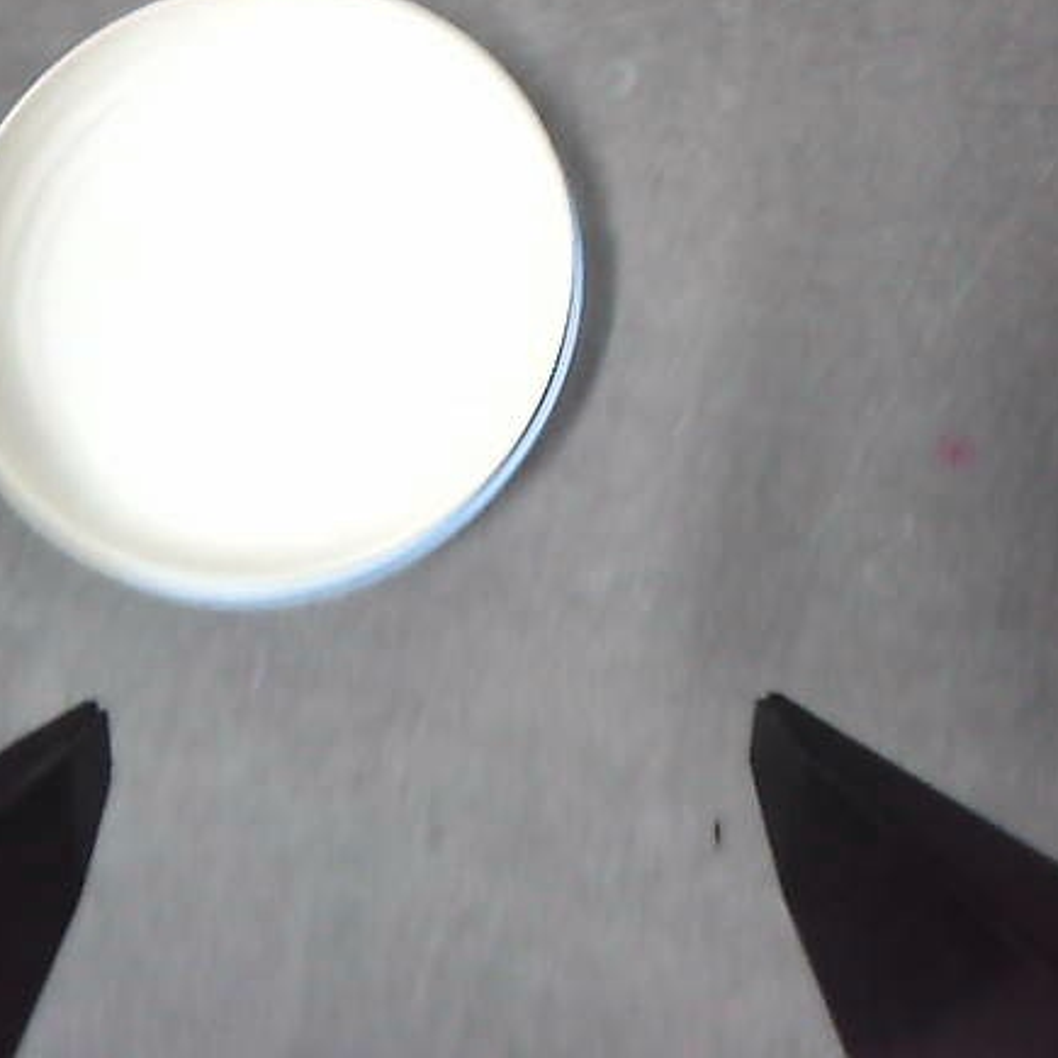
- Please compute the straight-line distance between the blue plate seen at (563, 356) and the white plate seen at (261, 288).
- 11.2 cm
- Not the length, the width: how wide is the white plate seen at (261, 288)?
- 21.2 cm
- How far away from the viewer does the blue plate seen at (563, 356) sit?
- 33.5 cm
